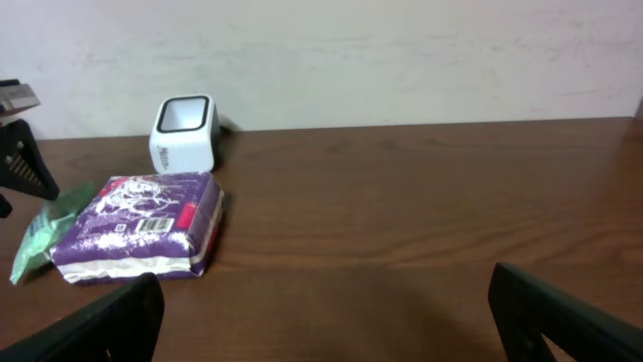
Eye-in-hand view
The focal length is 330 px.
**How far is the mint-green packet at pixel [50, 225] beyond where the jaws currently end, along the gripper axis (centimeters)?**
20.2 cm

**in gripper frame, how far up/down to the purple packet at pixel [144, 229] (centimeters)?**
9.4 cm down

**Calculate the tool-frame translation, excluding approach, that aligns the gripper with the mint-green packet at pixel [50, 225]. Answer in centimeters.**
27.1 cm left and 10.6 cm down

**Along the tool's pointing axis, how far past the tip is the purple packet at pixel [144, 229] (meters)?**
0.178 m

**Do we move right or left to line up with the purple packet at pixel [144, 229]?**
left

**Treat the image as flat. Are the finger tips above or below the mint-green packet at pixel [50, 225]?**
below

